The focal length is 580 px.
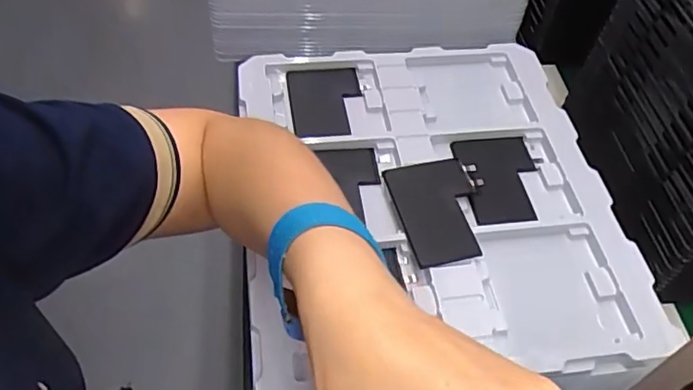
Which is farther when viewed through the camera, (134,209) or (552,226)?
(552,226)

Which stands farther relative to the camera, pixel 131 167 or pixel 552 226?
pixel 552 226

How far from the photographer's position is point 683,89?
1.379 feet

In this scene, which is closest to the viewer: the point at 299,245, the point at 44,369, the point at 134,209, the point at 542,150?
the point at 299,245

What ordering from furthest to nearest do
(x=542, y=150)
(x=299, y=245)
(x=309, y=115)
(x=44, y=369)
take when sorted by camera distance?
(x=309, y=115) > (x=542, y=150) > (x=44, y=369) > (x=299, y=245)

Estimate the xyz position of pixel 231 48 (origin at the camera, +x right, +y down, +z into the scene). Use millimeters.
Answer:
(-118, -151, 601)

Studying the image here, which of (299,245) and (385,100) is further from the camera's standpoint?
(385,100)

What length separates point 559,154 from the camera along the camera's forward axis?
0.487 m

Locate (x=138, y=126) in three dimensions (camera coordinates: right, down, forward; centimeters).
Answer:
(-12.1, -4.0, 34.0)

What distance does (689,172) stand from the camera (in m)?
0.425

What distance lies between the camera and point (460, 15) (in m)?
0.583

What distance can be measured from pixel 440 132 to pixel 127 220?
0.269 meters

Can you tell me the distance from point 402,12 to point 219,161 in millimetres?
302

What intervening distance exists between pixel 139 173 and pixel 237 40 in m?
0.298

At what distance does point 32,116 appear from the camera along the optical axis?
29.4 cm

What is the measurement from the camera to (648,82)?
465mm

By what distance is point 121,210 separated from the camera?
1.053 feet

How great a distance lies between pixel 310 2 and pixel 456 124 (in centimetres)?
19.2

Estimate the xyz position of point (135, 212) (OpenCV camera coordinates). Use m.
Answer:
(-0.118, 0.010, 0.327)

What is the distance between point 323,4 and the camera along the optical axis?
1.872 ft

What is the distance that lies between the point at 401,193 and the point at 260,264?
0.125m

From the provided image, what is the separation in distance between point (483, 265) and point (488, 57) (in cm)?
23.2

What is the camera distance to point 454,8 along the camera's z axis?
57.7 centimetres
